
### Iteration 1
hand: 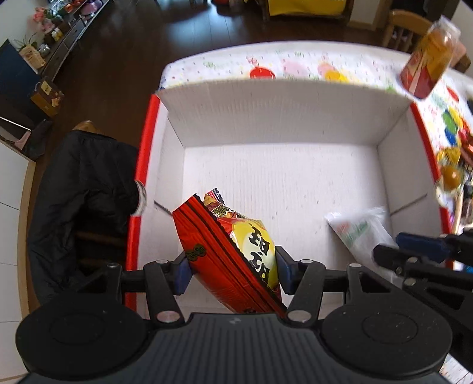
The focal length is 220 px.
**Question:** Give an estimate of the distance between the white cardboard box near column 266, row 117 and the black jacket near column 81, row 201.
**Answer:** roughly 0.307 m

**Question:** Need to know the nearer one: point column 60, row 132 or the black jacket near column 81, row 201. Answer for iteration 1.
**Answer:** That's the black jacket near column 81, row 201.

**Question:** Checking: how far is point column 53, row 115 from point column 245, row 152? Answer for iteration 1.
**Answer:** Close to 2.044 m.


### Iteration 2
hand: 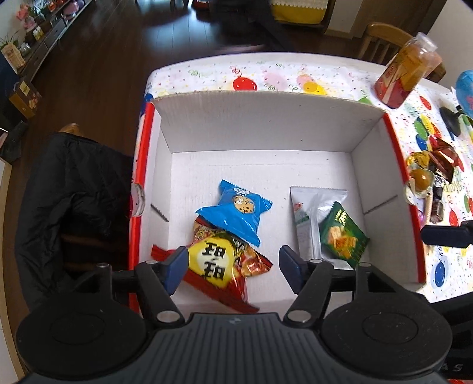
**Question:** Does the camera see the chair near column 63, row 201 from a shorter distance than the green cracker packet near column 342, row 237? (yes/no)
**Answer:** No.

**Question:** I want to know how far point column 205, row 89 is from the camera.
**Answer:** Roughly 0.349 m.

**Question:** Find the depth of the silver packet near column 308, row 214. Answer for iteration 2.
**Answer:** It's 0.249 m away.


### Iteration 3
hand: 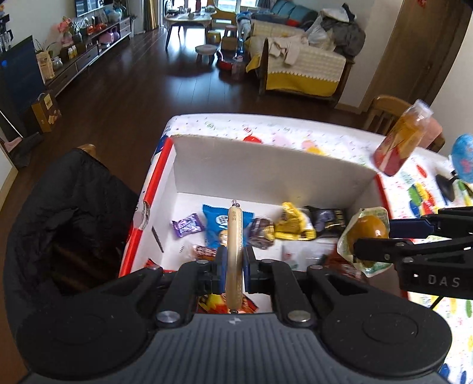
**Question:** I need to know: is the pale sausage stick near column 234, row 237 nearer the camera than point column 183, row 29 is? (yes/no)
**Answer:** Yes.

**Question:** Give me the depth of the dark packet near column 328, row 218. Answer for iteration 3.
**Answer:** Roughly 0.306 m from the viewpoint.

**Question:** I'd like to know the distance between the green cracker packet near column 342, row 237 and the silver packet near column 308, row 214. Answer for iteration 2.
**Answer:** approx 0.051 m

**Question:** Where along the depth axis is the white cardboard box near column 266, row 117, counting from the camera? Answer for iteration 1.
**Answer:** Close to 0.238 m.

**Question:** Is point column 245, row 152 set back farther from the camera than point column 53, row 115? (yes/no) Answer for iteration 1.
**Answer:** No.

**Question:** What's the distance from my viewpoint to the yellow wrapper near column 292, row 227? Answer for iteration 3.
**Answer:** Depth: 0.293 m.

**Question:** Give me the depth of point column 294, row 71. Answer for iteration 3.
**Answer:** That's 1.660 m.

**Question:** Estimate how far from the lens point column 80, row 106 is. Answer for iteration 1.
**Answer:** 1.369 m, roughly.

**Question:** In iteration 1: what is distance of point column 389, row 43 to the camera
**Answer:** Roughly 1.360 m.

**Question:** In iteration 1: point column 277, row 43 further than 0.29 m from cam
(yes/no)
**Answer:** Yes.

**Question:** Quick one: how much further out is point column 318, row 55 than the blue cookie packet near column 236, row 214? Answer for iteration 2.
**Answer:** by 0.187 m

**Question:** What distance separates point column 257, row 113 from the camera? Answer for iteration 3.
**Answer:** The camera is 1.769 m from point column 257, row 113.

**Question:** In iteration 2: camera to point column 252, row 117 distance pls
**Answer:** Depth: 0.247 m.

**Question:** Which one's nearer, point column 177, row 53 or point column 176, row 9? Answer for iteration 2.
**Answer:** Point column 177, row 53, by the look of it.

